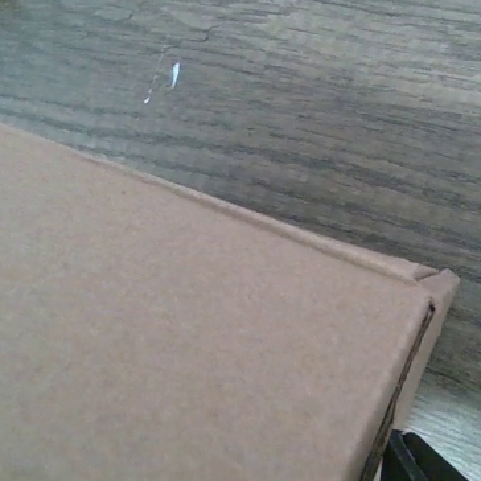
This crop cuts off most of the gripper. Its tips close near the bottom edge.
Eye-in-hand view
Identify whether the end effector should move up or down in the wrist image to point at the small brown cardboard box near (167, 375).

Shift up.

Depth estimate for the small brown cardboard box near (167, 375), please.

Depth: 6.8 centimeters.

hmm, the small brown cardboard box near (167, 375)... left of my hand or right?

left

